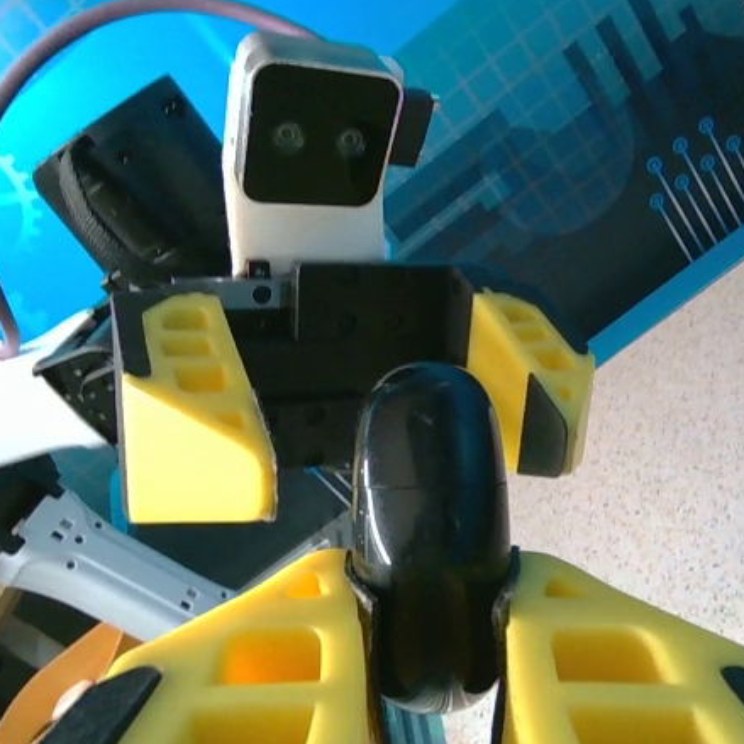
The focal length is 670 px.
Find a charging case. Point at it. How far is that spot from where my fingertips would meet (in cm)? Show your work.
Where the fingertips would meet: at (437, 593), depth ~ 9.3 cm
Charging case: at (429, 553), depth ~ 7.9 cm
Ahead = object depth - fingertip depth = 7.9 - 9.3 = -1.4 cm
Right of the fingertips ~ -0.1 cm
Down from the fingertips ~ -1.0 cm
Distance = sqrt(ahead**2 + right**2 + down**2) = sqrt((-1.4)**2 + (-0.1)**2 + (-1.0)**2) = 1.7 cm
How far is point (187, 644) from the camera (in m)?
0.066
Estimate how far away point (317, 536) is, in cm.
87.7
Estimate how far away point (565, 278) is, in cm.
81.3
